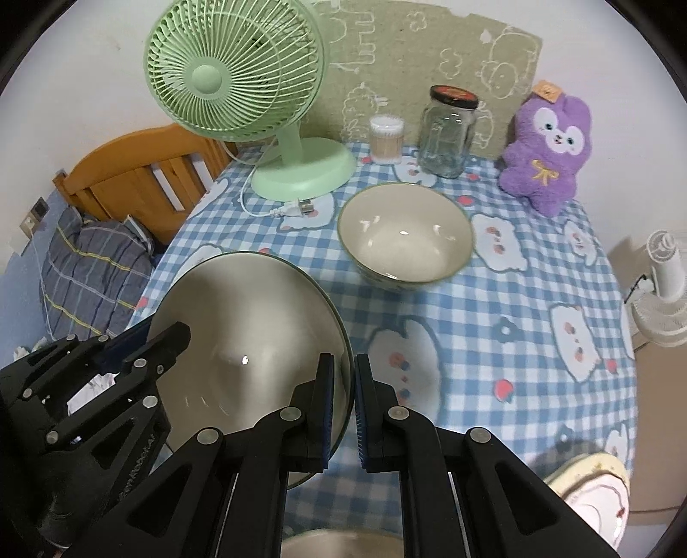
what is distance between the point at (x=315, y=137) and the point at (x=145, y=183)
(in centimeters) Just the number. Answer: 52.1
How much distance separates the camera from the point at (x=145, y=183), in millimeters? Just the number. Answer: 551
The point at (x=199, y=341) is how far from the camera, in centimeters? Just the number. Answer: 14.5
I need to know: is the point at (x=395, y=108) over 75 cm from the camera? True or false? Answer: False.
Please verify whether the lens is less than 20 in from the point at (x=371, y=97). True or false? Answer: True.
